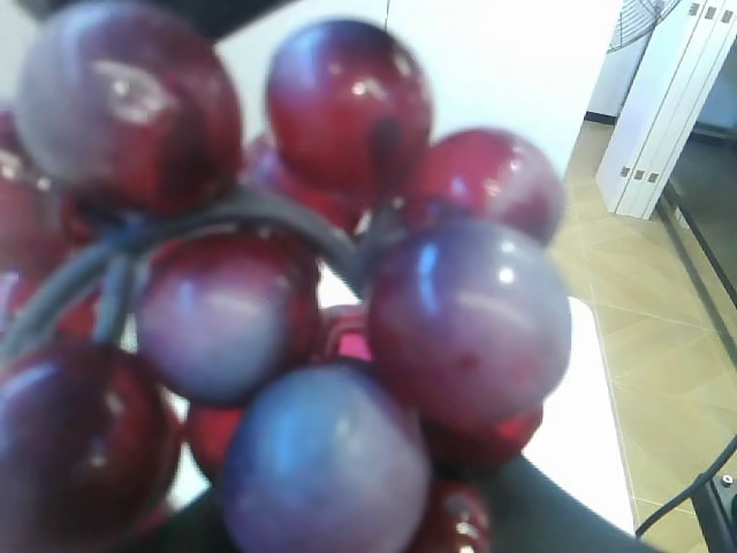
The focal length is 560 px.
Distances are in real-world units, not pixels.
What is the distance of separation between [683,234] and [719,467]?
2117mm

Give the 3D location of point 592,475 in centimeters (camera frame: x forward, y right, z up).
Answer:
(46.8, 18.3, -17.8)

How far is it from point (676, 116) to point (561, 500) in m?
2.330

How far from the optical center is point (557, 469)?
46.8 cm

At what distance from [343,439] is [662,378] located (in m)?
1.684

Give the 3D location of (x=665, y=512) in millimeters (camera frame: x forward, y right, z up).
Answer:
(430, 223, -191)

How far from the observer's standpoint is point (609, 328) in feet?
5.467

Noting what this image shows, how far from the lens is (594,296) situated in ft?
5.898

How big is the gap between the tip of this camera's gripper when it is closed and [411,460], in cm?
5.4

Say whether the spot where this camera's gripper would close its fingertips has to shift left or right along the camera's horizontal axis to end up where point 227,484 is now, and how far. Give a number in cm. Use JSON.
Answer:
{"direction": "left", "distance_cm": 1.8}

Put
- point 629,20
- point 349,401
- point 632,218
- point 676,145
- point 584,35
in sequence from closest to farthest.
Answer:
point 349,401, point 584,35, point 629,20, point 676,145, point 632,218

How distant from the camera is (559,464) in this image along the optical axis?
0.472 metres

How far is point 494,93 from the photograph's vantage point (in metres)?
0.968

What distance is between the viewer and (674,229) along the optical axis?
2.267 metres

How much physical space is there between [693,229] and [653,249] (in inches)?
5.93

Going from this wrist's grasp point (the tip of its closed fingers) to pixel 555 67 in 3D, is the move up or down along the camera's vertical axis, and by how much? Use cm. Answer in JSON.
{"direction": "up", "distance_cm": 34.4}

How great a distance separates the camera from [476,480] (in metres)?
0.077

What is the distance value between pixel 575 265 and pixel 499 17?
120.8cm

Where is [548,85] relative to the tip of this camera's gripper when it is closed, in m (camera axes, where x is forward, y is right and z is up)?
(0.833, 0.299, 0.319)

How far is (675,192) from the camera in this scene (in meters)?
2.302

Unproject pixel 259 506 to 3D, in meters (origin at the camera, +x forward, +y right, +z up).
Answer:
(0.061, -0.012, -0.027)

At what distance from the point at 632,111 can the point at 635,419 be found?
1.359 metres

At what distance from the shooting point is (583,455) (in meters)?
0.484

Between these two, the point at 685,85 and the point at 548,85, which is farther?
the point at 685,85

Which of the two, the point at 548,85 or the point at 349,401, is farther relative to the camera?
the point at 548,85

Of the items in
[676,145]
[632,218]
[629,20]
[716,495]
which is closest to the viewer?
[716,495]

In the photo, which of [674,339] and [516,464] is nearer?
[516,464]
